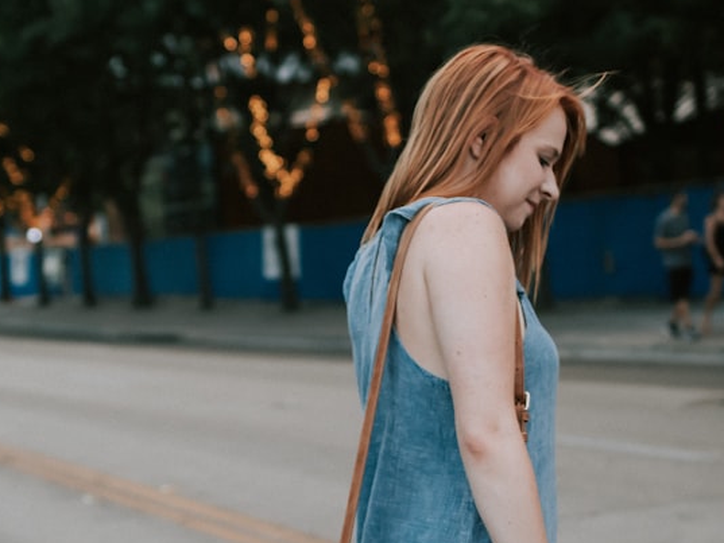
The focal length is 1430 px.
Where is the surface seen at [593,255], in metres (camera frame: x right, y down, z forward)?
(4.39, -0.30, 27.36)

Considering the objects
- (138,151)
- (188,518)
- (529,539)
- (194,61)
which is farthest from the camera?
(138,151)

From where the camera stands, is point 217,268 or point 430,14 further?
point 217,268

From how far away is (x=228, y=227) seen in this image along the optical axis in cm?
4500

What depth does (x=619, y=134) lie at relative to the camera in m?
29.1

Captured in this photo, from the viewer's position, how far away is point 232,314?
110 feet

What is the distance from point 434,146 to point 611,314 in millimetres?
22081

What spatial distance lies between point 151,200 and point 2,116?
487 inches

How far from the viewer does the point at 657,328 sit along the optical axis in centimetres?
2047

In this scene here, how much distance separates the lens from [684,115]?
37.5 m

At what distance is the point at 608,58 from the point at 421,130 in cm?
1991

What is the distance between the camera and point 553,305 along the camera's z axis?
85.6ft

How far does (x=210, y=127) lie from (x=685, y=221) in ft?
54.6

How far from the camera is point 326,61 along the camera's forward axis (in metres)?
27.8

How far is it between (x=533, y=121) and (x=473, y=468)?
1.87 ft

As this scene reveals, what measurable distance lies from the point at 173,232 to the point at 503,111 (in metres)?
45.9

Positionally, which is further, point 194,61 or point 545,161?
point 194,61

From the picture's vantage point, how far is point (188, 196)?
4675 centimetres

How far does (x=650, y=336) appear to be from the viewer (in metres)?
19.2

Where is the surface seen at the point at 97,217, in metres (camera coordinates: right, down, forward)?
(-10.49, -2.14, 56.61)

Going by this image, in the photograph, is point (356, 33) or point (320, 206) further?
point (320, 206)

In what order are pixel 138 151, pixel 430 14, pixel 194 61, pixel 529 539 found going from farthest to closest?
pixel 138 151 → pixel 194 61 → pixel 430 14 → pixel 529 539

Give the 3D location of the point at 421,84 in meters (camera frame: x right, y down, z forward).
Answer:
(1.02, -3.25, 24.98)
